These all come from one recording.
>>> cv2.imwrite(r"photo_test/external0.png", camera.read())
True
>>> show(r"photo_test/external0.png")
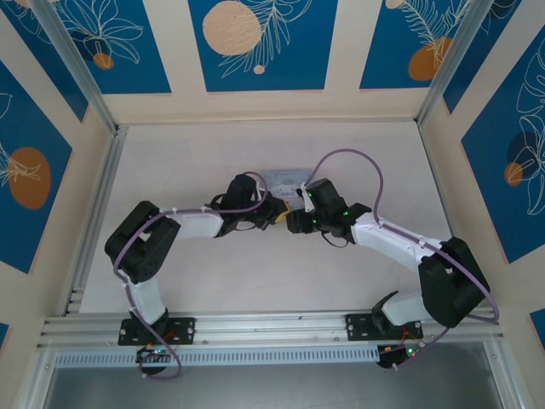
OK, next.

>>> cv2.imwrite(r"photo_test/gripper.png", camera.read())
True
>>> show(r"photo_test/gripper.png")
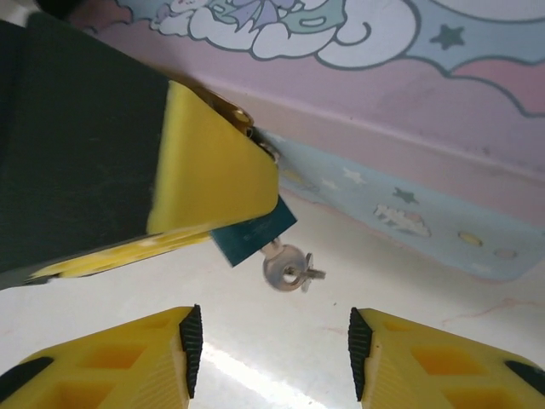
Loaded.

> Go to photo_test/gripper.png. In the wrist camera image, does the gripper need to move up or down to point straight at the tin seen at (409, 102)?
up
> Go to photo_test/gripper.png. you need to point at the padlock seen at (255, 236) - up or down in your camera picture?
up
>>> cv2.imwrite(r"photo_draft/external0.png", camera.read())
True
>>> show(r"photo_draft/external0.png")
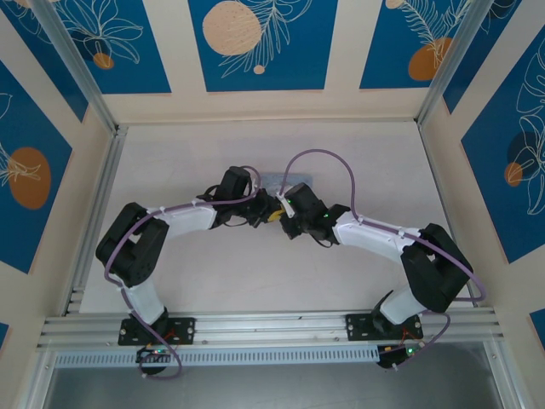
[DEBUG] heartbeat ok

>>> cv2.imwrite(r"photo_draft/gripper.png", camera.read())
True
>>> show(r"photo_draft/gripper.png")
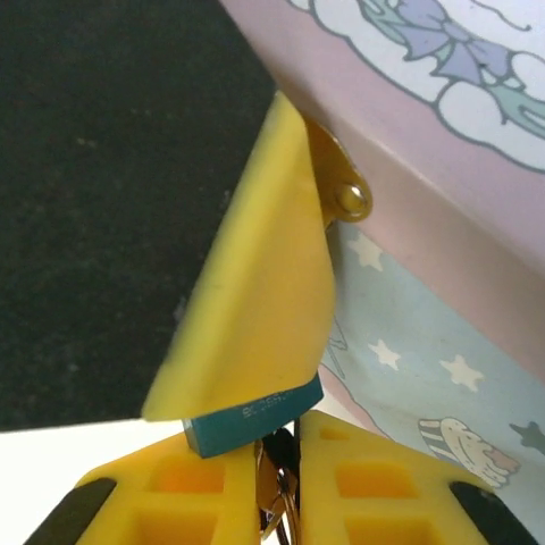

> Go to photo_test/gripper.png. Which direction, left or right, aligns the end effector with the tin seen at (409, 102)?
right
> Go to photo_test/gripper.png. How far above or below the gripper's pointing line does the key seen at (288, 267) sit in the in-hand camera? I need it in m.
up 0.006
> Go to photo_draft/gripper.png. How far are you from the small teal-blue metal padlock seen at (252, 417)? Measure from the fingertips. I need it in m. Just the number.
0.026
